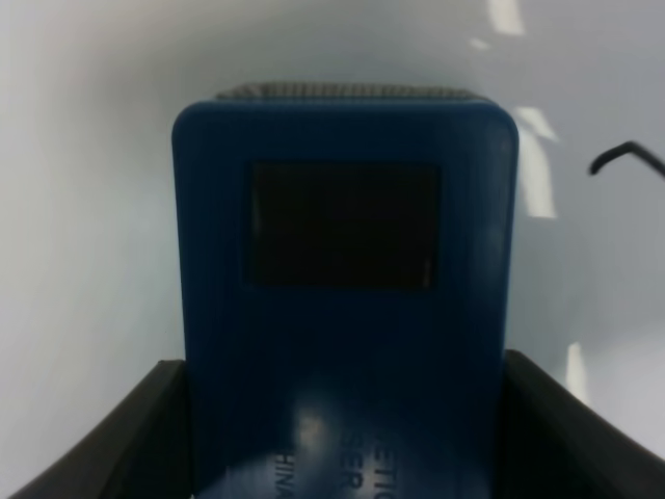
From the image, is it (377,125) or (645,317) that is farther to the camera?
(645,317)

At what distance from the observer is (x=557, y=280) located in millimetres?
131

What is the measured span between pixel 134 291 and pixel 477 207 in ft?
0.270

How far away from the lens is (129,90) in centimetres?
13.1

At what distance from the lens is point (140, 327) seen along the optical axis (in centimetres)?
14.3

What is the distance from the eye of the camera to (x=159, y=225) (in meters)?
0.137

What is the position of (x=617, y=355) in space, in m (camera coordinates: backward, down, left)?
(-0.133, 0.021, -0.061)

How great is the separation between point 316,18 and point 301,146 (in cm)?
4.3

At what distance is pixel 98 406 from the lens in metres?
0.148

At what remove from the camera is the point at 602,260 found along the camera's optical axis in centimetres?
12.9

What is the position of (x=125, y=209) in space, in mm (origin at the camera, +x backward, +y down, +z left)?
(-137, -10, 45)

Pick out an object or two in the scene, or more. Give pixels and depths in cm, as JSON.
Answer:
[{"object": "board eraser", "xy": [343, 260], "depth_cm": 9.7}]

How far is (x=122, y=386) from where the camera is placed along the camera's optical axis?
146mm

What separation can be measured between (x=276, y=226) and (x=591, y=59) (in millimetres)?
71

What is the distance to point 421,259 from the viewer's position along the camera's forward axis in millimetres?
96

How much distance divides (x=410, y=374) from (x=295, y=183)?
3.5cm

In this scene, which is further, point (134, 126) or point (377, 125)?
point (134, 126)

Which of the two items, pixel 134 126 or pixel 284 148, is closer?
pixel 284 148
